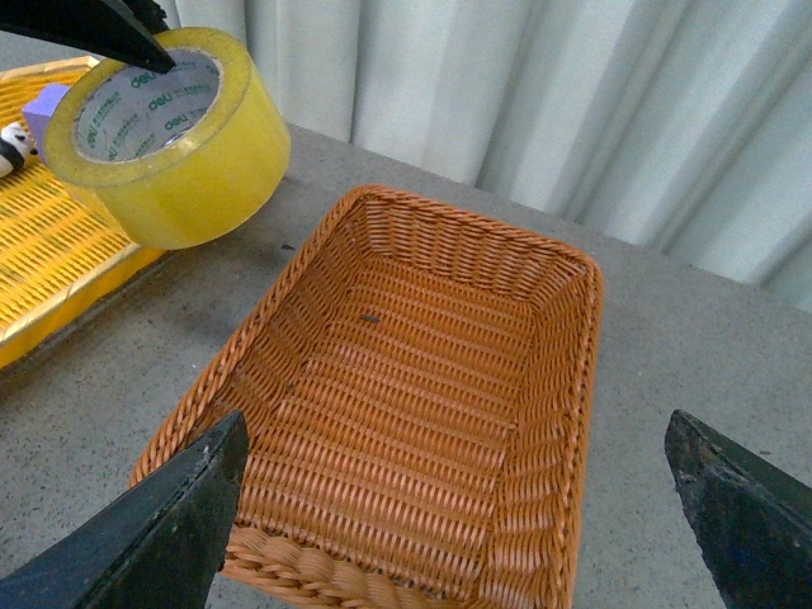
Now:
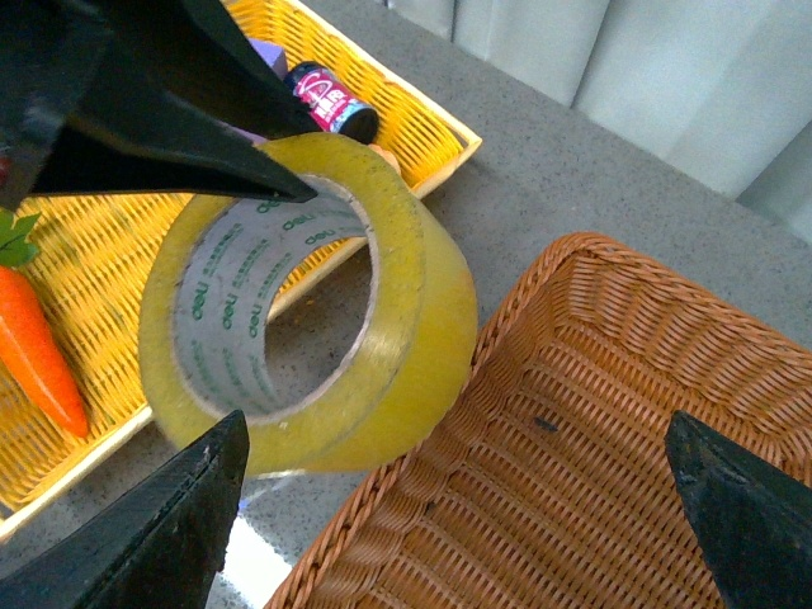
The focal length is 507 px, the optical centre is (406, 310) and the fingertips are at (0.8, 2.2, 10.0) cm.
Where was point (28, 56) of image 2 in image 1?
out of view
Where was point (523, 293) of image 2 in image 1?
[331, 221]
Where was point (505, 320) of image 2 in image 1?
[321, 236]
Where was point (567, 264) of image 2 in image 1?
[360, 206]
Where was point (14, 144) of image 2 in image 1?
out of view
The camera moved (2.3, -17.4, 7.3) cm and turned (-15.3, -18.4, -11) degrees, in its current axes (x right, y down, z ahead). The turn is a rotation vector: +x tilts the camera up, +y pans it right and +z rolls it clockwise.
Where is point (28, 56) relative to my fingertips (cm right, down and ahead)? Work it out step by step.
In image 1: out of view, so can't triangulate
Depth by eye ≈ 9.7 cm
Right of the camera = (x - centre x) × depth / focal length = (28 - 406) × 9.7 / 507 = -7.2 cm
Down from the camera = (y - centre y) × depth / focal length = (56 - 310) × 9.7 / 507 = -4.9 cm
Offset = (right, down, depth) - fingertips = (-7.2, -4.9, 9.7) - (0.8, 2.2, 10.0) = (-8.0, -7.1, -0.3) cm
Would closing now pinch that exact spot? no
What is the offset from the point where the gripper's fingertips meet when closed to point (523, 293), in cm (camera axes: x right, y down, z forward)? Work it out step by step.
In image 1: (331, 221)
Lens distortion: small
With the camera's turn undone = (331, 221) rotated by (15.3, 18.4, 11) degrees = (531, 71)
Disparity in y = 71 - 293 = -222 px
Pixels from centre = 71 - 310 = -239 px
Depth = (focal length × move down - pixels from centre × move ahead) / disparity = (507 × (-17.4) - (-239) × 7.3) / (-222) = (-8821.8 - (-1744.7)) / (-222) = -7077.1 / (-222) = 31.9 cm
Right of the camera = (x - centre x) × depth / focal length = (523 - 406) × 31.9 / 507 = 7.4 cm
Down from the camera = (y - centre y) × depth / focal length = (293 - 310) × 31.9 / 507 = -1.1 cm
Offset = (right, down, depth) - fingertips = (7.4, -1.1, 31.9) - (0.8, 2.2, 10.0) = (6.6, -3.3, 21.9) cm
Would closing now pinch that exact spot? no
